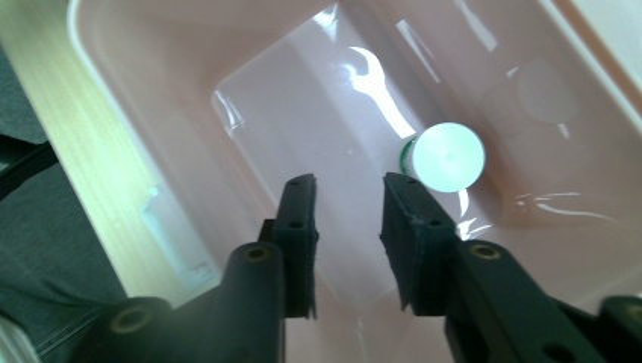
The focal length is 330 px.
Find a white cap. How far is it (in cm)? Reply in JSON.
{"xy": [448, 156], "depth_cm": 18.7}
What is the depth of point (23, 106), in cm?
94.2
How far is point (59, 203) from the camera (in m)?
0.345
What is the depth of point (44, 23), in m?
0.272
